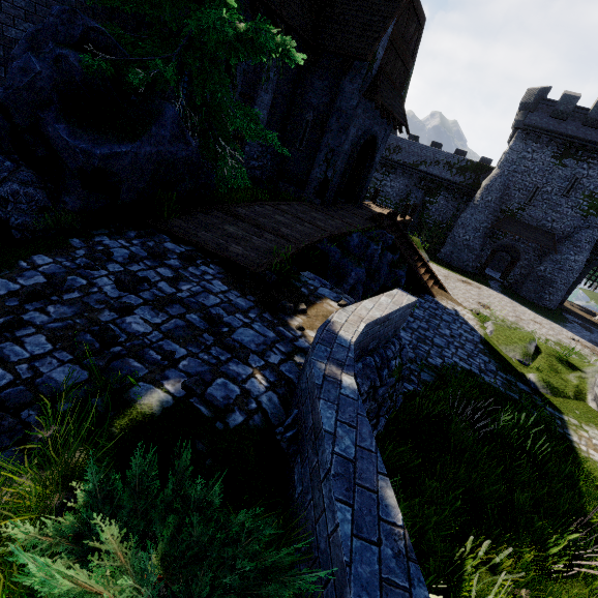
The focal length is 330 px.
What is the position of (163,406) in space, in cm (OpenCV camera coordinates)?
(-128, 101, 308)

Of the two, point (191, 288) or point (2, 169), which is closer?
point (191, 288)

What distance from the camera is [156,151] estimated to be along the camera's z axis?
605 centimetres

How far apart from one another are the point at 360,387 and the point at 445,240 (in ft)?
130

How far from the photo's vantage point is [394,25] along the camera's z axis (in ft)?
45.2

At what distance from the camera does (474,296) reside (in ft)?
87.4

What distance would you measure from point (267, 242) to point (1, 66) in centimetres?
649

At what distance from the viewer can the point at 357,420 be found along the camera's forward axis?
2.93m

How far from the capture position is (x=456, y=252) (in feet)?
118

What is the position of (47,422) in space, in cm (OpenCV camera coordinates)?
(-185, 91, 236)

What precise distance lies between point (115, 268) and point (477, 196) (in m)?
37.9

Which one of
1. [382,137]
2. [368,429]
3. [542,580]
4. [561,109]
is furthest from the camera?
[561,109]

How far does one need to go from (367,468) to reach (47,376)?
295cm

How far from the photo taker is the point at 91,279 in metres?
4.62

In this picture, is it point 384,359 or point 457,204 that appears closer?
point 384,359

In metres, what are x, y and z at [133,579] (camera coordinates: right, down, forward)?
(-0.62, 1.05, 1.20)

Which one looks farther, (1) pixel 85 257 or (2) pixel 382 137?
(2) pixel 382 137

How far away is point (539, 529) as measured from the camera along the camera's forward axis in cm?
588

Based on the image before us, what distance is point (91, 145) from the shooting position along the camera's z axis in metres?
5.19

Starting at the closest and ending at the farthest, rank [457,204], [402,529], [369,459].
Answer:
[402,529] < [369,459] < [457,204]

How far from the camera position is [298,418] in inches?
135

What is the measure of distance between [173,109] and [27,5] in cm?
383

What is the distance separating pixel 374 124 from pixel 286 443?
17504 millimetres
